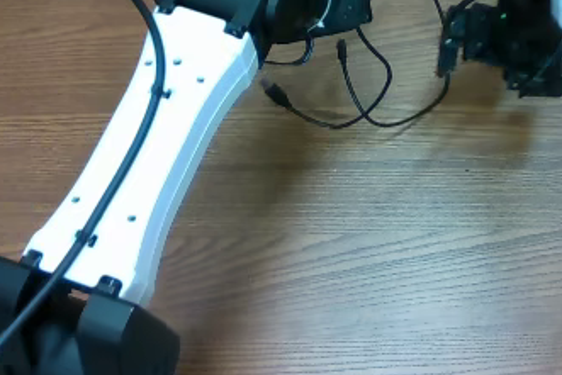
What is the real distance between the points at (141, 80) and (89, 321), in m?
0.144
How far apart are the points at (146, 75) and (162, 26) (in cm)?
3.4
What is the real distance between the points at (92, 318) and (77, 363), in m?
0.067
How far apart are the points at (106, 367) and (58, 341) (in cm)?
5.9
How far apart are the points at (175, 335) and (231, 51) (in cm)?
18.0
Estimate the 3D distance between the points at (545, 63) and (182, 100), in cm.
44.0
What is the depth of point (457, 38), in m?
0.803
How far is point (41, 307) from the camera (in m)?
0.469
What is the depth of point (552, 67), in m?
0.793
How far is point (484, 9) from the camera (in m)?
0.799
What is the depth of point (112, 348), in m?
0.402
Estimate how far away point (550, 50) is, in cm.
80.0
